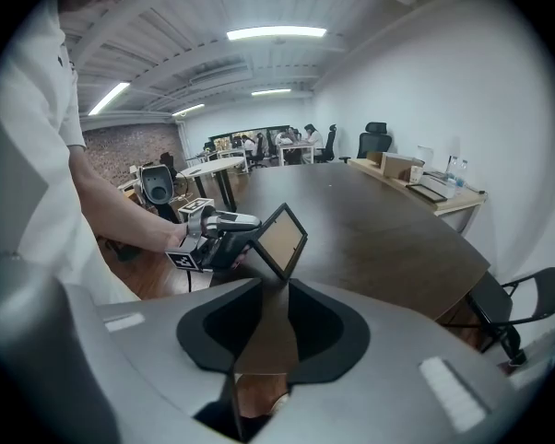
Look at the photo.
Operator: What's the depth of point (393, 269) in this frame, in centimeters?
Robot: roughly 25 cm
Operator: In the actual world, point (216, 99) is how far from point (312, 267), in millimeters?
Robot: roughly 5104 mm
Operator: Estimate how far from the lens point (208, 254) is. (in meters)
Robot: roughly 0.24 m
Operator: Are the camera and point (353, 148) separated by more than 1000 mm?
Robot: yes
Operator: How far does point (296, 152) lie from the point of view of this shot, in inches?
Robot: roughly 123 in
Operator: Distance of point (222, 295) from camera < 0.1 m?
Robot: yes
